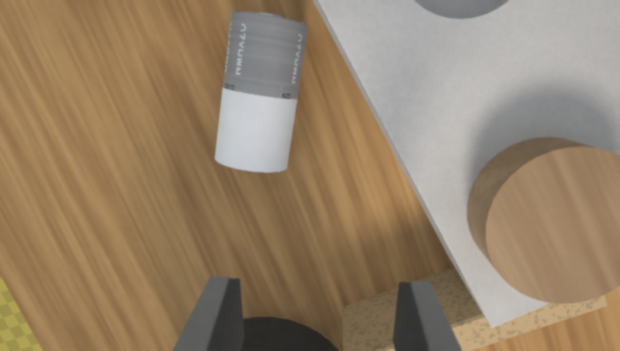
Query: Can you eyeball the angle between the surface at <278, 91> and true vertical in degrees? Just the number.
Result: 54
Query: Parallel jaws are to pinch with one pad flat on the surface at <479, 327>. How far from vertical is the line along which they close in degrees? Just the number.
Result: 0
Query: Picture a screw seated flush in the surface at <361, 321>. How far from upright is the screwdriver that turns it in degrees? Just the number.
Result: 90
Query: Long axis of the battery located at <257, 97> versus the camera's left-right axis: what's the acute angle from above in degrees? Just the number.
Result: 81
